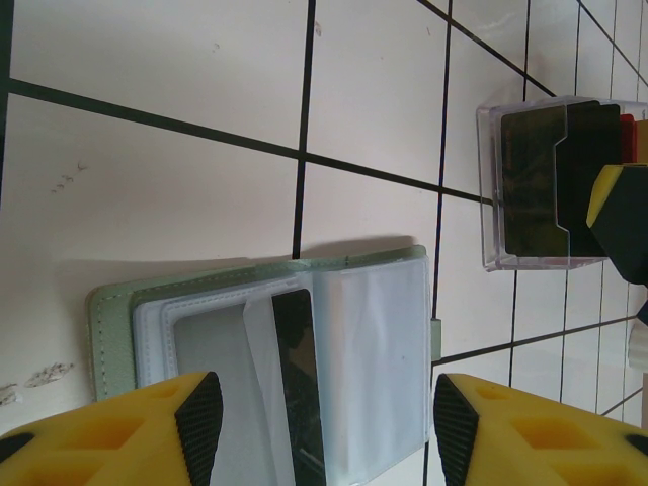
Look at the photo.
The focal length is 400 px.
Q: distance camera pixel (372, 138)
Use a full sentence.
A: Looking through the camera, pixel (372, 138) is about 19.4 cm away.
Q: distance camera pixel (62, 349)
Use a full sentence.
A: Looking through the camera, pixel (62, 349) is about 11.5 cm away.
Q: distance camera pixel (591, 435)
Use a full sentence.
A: Looking through the camera, pixel (591, 435) is about 6.3 cm away.
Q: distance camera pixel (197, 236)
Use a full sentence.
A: Looking through the camera, pixel (197, 236) is about 14.1 cm away.
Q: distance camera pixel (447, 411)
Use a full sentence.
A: Looking through the camera, pixel (447, 411) is about 8.7 cm away.
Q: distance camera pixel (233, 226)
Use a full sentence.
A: Looking through the camera, pixel (233, 226) is about 14.9 cm away.
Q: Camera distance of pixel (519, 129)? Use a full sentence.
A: From where the picture was taken, pixel (519, 129) is about 26.0 cm away.
